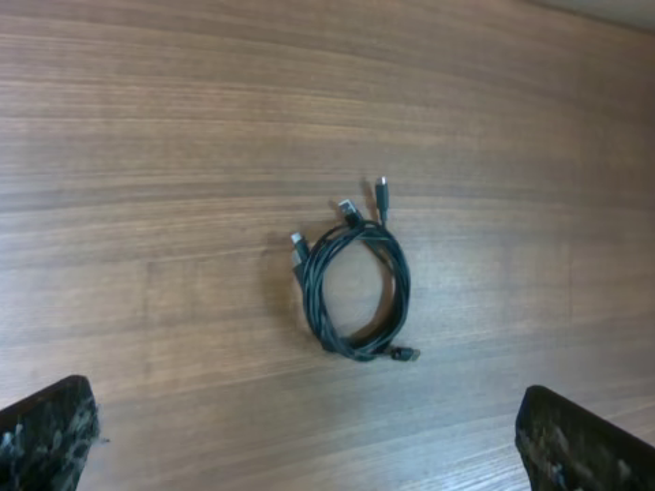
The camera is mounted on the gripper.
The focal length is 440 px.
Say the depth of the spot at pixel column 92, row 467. Around 31.4 centimetres
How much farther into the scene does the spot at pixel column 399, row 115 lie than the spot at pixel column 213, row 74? Around 7.9 centimetres
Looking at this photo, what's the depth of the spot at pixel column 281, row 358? Around 38.0 centimetres
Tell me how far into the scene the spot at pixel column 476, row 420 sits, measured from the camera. Around 47.0 centimetres
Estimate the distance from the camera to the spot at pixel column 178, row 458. Around 34.0 centimetres
